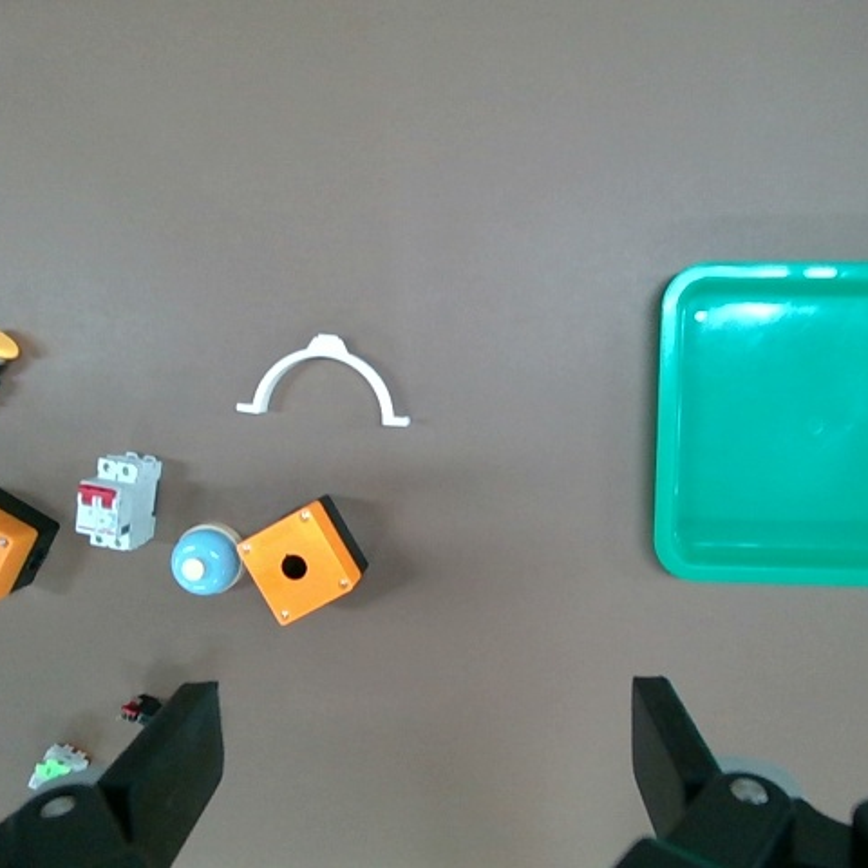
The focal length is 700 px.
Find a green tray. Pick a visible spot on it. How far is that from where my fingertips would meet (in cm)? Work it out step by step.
Where the fingertips would meet: at (426, 691), depth ~ 16.4 cm
Green tray: at (852, 407), depth ~ 59.0 cm
Forward = object depth - fingertip depth = 59.0 - 16.4 = 42.6 cm
Right of the fingertips ~ 33.3 cm
Down from the fingertips ~ -8.4 cm
Straight-line distance = sqrt(forward**2 + right**2 + down**2) = sqrt(42.6**2 + 33.3**2 + (-8.4)**2) = 54.7 cm
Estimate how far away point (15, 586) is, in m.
0.639
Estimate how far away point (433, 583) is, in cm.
63.6
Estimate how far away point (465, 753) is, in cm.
65.1
